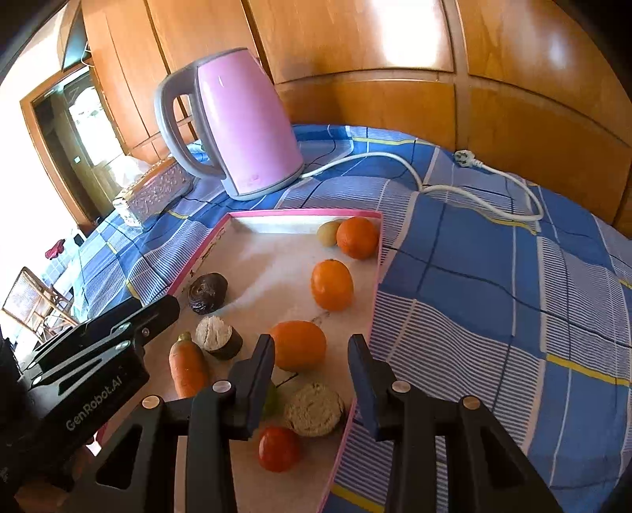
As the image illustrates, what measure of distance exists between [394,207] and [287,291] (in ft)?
0.513

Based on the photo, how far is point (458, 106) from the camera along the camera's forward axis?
27.2cm

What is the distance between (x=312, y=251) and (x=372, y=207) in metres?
0.098

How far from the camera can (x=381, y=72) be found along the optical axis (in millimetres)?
298

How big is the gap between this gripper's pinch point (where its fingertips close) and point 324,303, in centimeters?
5.5

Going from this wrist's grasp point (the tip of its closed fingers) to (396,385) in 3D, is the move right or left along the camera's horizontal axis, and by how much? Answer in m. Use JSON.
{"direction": "right", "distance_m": 0.029}

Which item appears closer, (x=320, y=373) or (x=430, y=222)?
(x=320, y=373)

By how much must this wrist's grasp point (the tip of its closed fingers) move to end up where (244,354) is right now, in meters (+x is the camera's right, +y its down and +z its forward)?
(-0.054, 0.028, 0.056)

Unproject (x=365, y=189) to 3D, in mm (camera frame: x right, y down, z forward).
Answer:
(70, -110, 291)

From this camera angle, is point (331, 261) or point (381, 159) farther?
point (381, 159)

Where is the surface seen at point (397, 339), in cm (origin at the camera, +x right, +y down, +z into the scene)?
(6.6, 4.9, 17.1)

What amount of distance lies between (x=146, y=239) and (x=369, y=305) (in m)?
0.417

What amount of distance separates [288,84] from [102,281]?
55.6 centimetres

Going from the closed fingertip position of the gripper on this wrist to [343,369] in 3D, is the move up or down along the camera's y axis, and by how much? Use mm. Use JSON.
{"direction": "down", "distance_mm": 30}

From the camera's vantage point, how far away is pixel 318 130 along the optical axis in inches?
16.76

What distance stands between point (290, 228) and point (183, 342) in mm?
166

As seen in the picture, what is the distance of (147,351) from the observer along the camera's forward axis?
187 millimetres

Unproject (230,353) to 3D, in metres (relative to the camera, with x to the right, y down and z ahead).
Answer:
(-0.064, 0.062, 0.179)

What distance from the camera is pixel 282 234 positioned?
276 millimetres

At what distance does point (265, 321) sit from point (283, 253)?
0.082 m

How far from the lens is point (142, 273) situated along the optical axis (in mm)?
305

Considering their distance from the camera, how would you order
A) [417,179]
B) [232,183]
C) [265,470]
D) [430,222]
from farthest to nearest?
[232,183] > [417,179] > [430,222] > [265,470]

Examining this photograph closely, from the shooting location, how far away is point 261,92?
0.874ft

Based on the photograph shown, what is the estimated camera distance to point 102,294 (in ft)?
1.023

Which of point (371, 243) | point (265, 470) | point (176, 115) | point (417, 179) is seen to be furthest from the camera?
point (176, 115)

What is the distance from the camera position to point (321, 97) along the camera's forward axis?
15.40 inches
